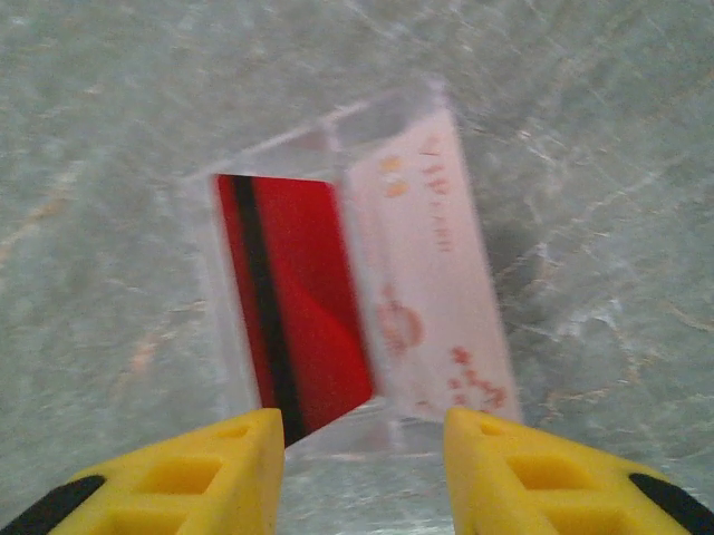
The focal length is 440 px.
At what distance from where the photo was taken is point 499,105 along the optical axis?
0.560 feet

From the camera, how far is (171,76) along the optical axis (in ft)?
0.700

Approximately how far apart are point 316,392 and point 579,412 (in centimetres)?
10.0

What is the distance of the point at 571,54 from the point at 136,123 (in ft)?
0.661

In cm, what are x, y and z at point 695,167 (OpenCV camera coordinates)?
(11.8, -3.4, 15.2)

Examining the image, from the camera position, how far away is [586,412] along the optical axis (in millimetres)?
163

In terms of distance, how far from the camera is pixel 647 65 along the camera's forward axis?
0.156 meters

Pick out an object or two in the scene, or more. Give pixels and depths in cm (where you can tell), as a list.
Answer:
- red credit card (296, 300): 14.7 cm
- clear stand (335, 134)

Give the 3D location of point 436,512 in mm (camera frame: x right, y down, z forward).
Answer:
(31, 103, 180)

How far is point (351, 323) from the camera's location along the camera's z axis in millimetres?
165

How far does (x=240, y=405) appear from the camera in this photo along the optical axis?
205mm

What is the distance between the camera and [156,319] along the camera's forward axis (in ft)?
0.714

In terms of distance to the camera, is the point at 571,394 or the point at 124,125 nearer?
the point at 571,394

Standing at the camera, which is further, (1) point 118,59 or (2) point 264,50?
(1) point 118,59

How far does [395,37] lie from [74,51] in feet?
0.574

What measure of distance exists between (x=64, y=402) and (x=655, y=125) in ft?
1.007

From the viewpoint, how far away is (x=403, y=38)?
0.594 feet

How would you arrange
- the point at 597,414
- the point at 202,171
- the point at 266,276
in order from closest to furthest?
the point at 266,276 → the point at 597,414 → the point at 202,171
